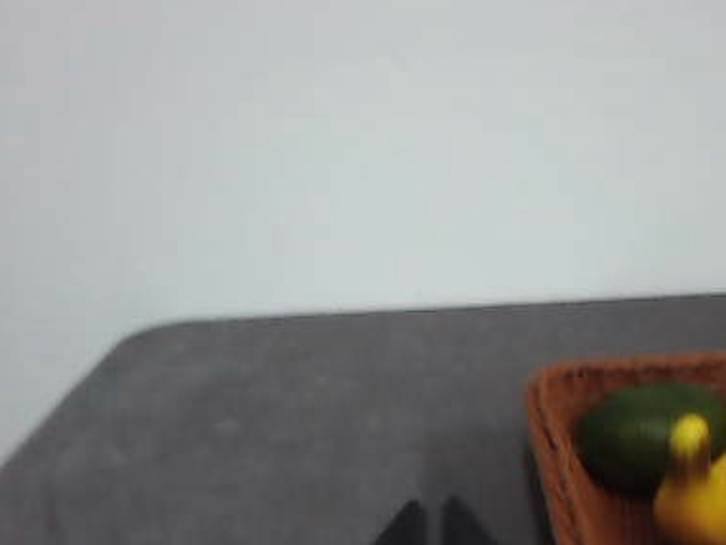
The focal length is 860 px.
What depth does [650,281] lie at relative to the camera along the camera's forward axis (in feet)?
2.446

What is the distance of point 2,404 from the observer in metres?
0.805

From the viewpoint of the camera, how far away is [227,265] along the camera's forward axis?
29.83 inches

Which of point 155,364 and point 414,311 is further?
point 414,311

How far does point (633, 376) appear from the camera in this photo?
1.554 ft

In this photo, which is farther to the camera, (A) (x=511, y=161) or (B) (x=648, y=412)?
(A) (x=511, y=161)

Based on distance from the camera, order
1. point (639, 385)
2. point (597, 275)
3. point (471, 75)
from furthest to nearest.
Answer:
point (597, 275), point (471, 75), point (639, 385)

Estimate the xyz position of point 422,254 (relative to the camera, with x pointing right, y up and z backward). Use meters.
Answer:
(0.051, 0.016, -0.747)

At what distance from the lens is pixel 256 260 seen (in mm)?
755

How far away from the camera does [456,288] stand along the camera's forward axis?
2.475 feet

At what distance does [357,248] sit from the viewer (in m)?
0.748

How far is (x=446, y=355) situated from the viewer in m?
0.663

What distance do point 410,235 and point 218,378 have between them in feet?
0.668

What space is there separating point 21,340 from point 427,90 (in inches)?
16.28

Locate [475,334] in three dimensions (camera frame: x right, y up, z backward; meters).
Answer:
(0.092, -0.051, -0.701)

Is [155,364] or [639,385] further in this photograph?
[155,364]

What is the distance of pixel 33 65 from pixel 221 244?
19.7cm

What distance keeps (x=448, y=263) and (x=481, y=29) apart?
19.4 centimetres

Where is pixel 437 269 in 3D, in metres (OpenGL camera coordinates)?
(0.065, 0.003, -0.750)

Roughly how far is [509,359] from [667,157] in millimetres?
224

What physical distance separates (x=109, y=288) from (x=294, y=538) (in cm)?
38.5

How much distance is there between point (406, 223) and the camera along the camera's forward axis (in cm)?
73.8

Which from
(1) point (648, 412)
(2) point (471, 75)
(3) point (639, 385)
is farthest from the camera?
(2) point (471, 75)
